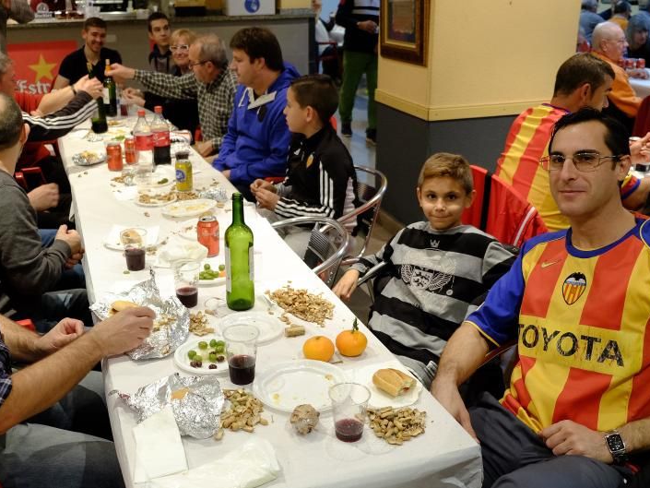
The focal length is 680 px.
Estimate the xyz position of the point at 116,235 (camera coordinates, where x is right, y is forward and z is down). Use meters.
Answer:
(-0.79, 2.50, -0.03)

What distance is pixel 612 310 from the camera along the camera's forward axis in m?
1.69

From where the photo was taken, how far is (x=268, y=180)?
12.3 feet

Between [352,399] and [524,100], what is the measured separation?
3450 mm

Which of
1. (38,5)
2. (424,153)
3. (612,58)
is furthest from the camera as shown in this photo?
(38,5)

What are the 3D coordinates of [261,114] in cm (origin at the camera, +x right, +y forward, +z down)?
(-37, 393, -75)

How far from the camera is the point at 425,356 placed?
2.17m

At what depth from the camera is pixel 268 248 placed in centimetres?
244

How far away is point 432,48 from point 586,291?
8.77 ft

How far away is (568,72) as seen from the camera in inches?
126

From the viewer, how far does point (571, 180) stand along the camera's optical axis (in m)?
1.79

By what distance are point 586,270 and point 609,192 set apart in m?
0.20

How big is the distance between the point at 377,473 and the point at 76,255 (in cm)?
175

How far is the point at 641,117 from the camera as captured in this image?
4.80 metres

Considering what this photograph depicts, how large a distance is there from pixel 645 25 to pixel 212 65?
515 cm

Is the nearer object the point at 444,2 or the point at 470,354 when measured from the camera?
the point at 470,354

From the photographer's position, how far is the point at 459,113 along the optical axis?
4.29 meters

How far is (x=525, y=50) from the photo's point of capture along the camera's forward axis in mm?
4301

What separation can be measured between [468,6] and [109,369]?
10.7 feet

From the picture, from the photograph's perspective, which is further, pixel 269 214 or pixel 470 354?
pixel 269 214

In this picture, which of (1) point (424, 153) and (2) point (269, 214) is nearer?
(2) point (269, 214)

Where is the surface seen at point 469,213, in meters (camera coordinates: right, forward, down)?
(0.59, 2.79, -0.12)

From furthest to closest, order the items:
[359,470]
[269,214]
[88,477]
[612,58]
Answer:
1. [612,58]
2. [269,214]
3. [88,477]
4. [359,470]
